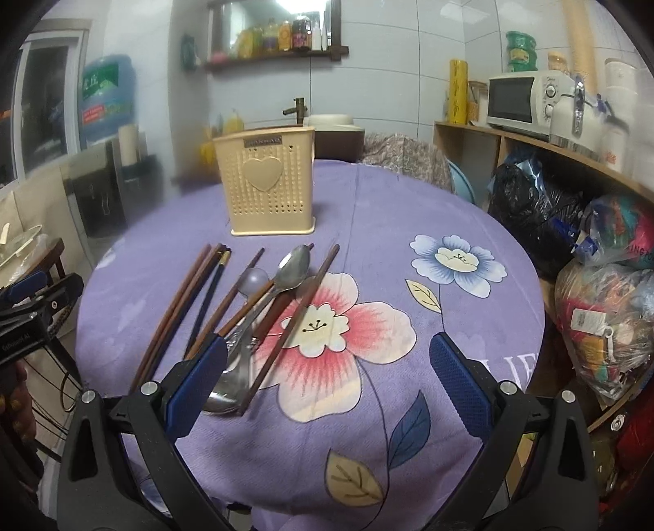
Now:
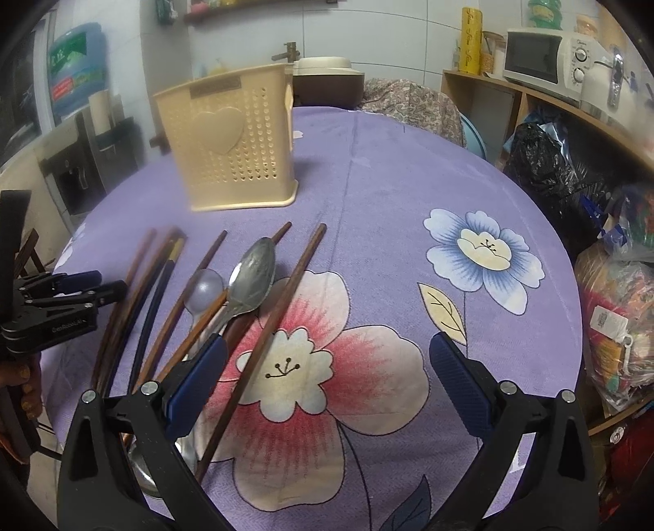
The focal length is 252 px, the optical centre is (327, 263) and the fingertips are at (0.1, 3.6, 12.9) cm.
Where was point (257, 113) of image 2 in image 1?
[292, 164]
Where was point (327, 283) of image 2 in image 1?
[342, 279]
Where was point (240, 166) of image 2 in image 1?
[276, 201]
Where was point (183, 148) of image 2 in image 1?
[233, 184]
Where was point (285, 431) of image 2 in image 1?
[318, 363]
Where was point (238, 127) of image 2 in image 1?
[277, 172]
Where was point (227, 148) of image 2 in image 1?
[268, 187]
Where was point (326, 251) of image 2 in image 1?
[340, 260]
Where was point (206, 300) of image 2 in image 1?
[256, 286]
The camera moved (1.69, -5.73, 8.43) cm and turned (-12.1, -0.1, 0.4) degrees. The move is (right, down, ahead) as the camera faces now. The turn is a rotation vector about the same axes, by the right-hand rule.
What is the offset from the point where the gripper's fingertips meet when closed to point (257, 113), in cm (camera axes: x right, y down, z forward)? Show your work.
Same point in image 1: (292, 164)
Lens distortion: too large to triangulate
Estimated depth ≈ 19.5 cm
Right of the camera ≈ -6.5 cm
Down from the camera ≈ -13.8 cm
Offset = (right, down, depth) - fingertips = (-6.5, -13.8, 19.5) - (0.1, 3.6, 12.9) = (-6.6, -17.4, 6.6) cm
If I closed now, would that point be between the fingertips? no
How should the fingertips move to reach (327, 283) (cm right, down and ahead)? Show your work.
Same point in image 1: (342, 279)
Lens distortion: small
With the camera's turn undone = (342, 279) rotated by (12.1, 0.1, -0.4) degrees = (343, 225)
Shift in y = 225 - 283 = -58 px
Pixels from centre = 225 - 263 = -38 px
Depth = (focal length × move down - pixels from centre × move ahead) / shift = (252 × (-5.73) - (-38) × 8.43) / (-58) = (-1443.96 - (-320.34)) / (-58) = -1123.62 / (-58) = 19.4 cm
Right of the camera = (x - centre x) × depth / focal length = (327 - 327) × 19.4 / 252 = 0.0 cm
Down from the camera = (y - centre y) × depth / focal length = (283 - 263) × 19.4 / 252 = 1.5 cm
Offset = (right, down, depth) - fingertips = (0.0, 1.5, 19.4) - (0.1, 3.6, 12.9) = (-0.1, -2.1, 6.5) cm
If I closed now, would that point be between the fingertips? no
